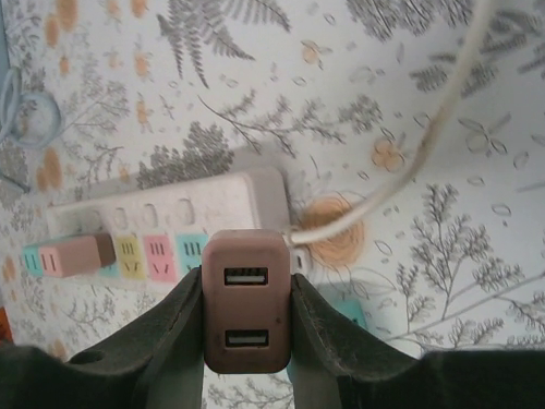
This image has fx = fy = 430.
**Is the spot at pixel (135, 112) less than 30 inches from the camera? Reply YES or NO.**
YES

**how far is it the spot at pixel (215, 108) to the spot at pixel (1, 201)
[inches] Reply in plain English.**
The distance is about 19.7 inches.

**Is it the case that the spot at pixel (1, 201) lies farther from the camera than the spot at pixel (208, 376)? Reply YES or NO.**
YES

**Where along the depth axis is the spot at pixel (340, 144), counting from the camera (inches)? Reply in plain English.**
I'd estimate 8.7 inches.

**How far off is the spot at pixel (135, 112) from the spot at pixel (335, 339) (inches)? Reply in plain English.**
It comes to 11.8 inches.

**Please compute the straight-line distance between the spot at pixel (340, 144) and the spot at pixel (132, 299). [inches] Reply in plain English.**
I'd say 10.8 inches.

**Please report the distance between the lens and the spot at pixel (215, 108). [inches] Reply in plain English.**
About 10.9 inches from the camera.

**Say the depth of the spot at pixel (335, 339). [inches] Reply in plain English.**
Estimated at 3.3 inches.

